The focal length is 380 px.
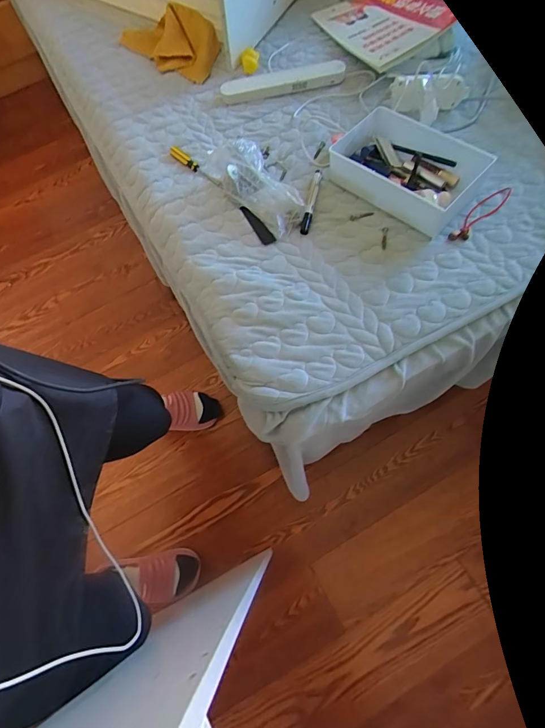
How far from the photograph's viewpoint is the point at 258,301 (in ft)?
1.91

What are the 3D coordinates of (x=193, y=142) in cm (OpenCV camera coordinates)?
(-15.5, -43.2, 73.6)

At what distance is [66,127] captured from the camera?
1271 millimetres

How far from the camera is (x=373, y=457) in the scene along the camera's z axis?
95.6cm

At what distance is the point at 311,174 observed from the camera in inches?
27.16

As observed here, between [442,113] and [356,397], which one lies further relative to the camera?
[442,113]

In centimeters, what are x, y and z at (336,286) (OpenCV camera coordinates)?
(9.8, -11.9, 59.0)

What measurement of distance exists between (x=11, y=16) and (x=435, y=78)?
1.30m

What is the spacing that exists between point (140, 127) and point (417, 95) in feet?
1.75

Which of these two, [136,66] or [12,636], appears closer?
[12,636]

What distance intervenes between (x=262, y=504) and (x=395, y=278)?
2.000 ft

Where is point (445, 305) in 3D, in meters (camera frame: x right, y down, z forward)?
(0.253, -0.085, 0.563)

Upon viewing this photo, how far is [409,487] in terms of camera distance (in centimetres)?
92.7

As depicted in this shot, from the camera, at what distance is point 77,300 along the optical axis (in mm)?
1131

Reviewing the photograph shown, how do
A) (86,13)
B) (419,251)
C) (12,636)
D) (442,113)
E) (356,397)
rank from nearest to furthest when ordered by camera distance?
1. (12,636)
2. (356,397)
3. (419,251)
4. (442,113)
5. (86,13)

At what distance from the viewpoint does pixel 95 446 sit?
0.42 meters

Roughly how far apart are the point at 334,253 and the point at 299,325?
0.486ft

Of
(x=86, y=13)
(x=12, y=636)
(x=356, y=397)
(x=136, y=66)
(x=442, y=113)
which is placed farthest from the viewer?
(x=86, y=13)

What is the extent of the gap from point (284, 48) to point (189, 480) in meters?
1.02

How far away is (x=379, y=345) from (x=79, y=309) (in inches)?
36.61

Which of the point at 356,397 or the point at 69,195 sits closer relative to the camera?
the point at 356,397

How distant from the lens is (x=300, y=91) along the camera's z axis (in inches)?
30.77

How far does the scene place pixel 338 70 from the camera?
0.78 metres
